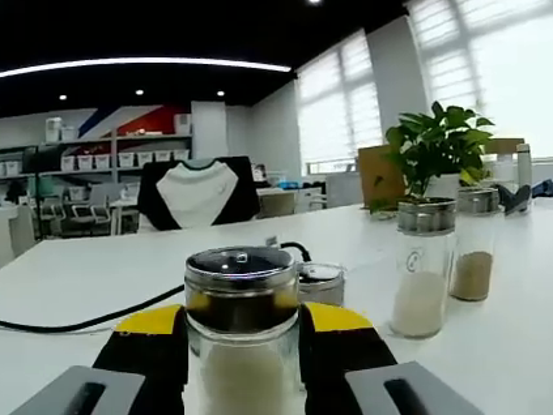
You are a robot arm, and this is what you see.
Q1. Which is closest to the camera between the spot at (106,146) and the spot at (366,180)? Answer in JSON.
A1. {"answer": "spot at (366,180)"}

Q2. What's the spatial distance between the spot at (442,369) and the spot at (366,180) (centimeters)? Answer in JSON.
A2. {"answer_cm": 92.8}

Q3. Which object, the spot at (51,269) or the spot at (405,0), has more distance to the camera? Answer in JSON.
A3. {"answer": "spot at (405,0)"}

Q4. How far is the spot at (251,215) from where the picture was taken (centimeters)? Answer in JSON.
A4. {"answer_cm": 101.7}

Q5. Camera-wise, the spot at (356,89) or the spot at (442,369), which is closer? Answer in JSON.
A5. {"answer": "spot at (442,369)"}

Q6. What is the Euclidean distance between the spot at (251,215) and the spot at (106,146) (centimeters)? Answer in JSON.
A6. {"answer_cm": 432.2}

